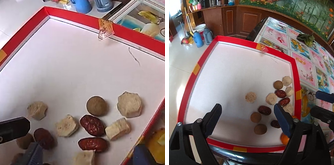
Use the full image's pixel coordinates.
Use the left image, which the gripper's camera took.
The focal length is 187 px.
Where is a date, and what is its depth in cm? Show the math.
Location: (93, 145)
Opposite edges: (78, 145), (109, 145)
Apparent span = 109 - 78 = 31 px
True span ≈ 3.3 cm
Depth = focal length · true span / apparent span = 187 · 3.3 / 31 = 19.9 cm
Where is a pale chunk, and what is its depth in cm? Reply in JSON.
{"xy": [84, 163], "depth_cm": 17.0}
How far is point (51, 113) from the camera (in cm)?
23.4
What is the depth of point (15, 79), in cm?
28.2
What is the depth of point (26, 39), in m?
0.318
